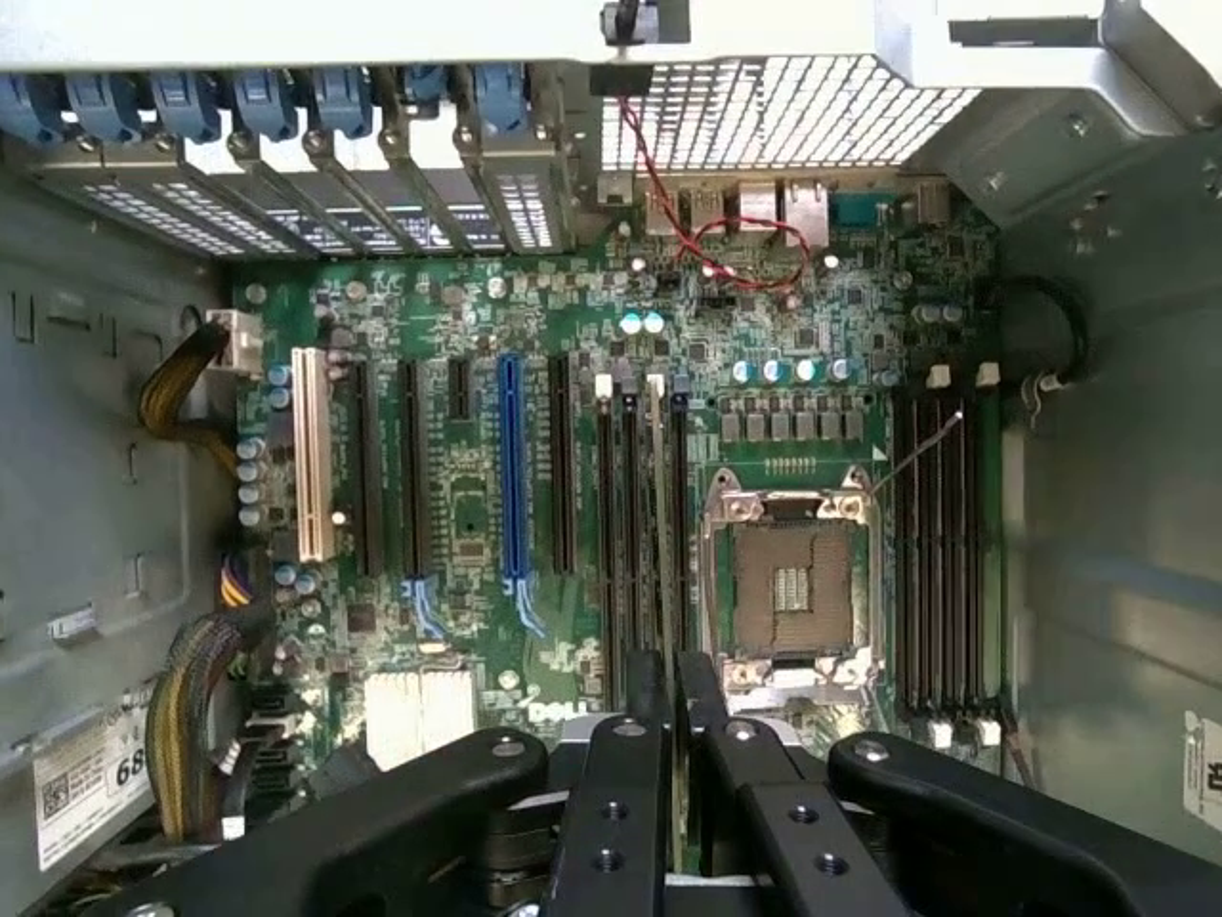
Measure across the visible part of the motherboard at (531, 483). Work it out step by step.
Physical size: about 31.9 cm
Edge pixels: (238, 492), (996, 469)
Size in the image = sqrt((996 - 238)^2 + (492 - 469)^2) = 758 px
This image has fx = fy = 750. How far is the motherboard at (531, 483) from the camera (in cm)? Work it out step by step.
Distance = focal length * physical size / size in the image = 750 * 31.9 / 758 = 31.6 cm
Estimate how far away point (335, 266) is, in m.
0.32
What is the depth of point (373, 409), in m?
0.31
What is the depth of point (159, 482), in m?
0.27
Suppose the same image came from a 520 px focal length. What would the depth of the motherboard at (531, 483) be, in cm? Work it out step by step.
Distance = focal length * physical size / size in the image = 520 * 31.9 / 758 = 21.9 cm
